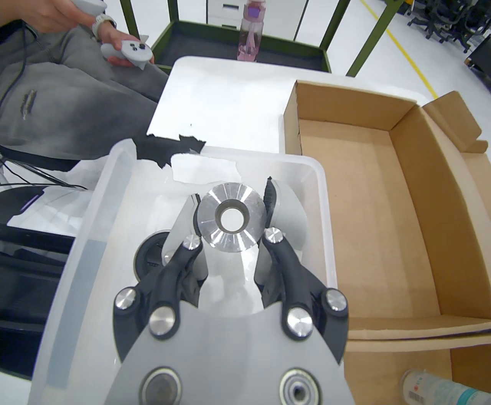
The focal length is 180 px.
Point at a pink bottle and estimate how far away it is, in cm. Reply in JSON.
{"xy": [253, 21], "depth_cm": 54.2}
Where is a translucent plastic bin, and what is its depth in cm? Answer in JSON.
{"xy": [77, 366], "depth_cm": 16.5}
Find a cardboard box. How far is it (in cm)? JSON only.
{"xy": [408, 172], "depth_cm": 28.6}
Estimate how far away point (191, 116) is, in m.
0.320
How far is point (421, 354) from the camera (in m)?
0.187
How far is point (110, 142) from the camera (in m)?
0.395
